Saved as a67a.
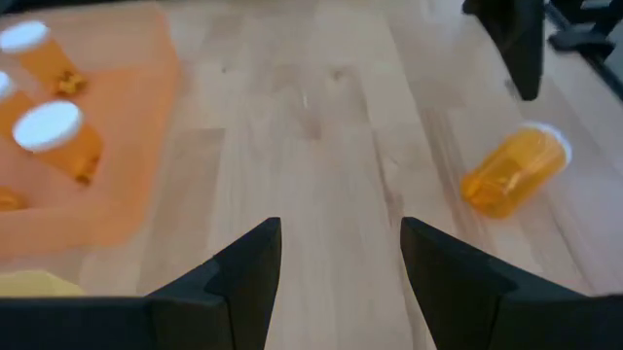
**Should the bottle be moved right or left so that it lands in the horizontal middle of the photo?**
left

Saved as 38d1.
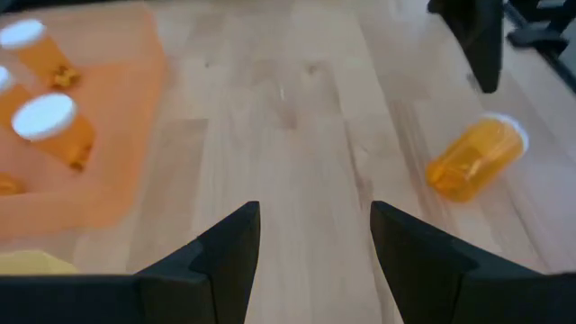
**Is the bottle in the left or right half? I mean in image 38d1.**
right

